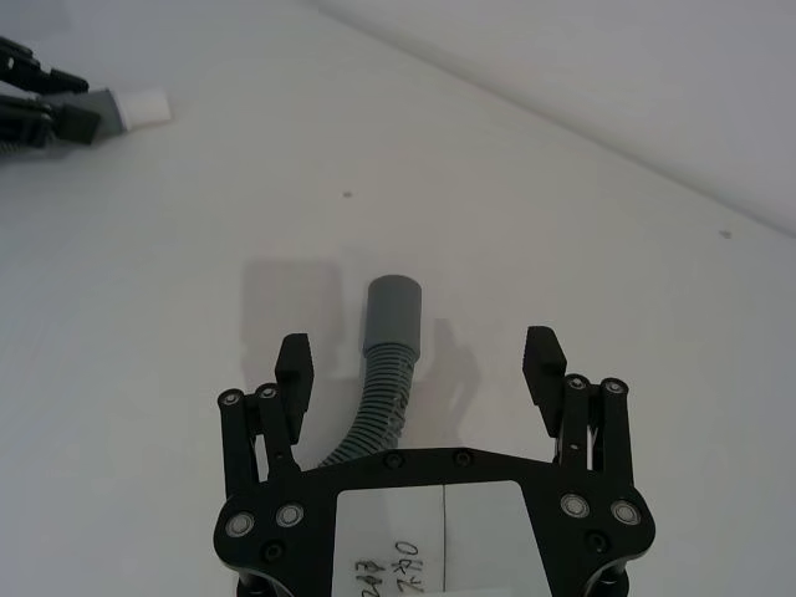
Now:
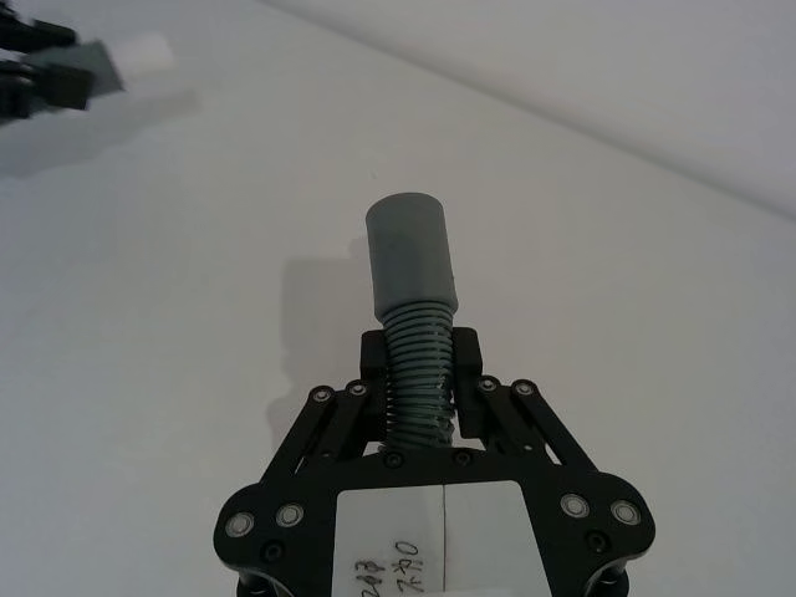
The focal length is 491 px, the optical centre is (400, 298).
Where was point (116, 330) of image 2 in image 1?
[133, 287]
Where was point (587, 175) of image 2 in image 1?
[536, 184]
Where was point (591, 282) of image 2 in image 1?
[535, 270]
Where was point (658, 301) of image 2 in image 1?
[589, 287]
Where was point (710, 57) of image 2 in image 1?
[638, 93]
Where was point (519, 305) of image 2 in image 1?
[474, 284]
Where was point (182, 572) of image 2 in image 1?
[188, 480]
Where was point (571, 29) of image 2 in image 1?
[527, 62]
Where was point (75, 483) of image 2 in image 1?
[97, 408]
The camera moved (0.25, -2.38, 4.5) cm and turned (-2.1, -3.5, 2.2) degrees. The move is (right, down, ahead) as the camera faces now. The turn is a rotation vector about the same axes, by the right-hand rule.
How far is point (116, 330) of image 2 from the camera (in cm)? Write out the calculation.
In image 1: (133, 287)
Lens distortion: small
Corrected for the turn = (133, 287) rotated by (2.1, 3.5, -2.2) degrees = (170, 279)
Parallax in x = 170 - 116 = 54 px
Pixels from centre = 170 - 400 = -230 px
Depth = (focal length · move right - pixels from centre · move ahead) / parallax = (491 · 0.25 - (-230) · 4.5) / 54 = (122.75 - (-1035)) / 54 = 1157.75 / 54 = 21.4 cm
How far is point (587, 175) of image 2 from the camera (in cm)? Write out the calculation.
In image 1: (536, 184)
Lens distortion: small
Corrected for the turn = (536, 184) rotated by (2.1, 3.5, -2.2) degrees = (565, 157)
Parallax in x = 565 - 587 = -22 px
Pixels from centre = 565 - 400 = 165 px
Depth = (focal length · move right - pixels from centre · move ahead) / parallax = (491 · 0.25 - 165 · 4.5) / (-22) = (122.75 - 742.5) / (-22) = -619.75 / (-22) = 28.2 cm
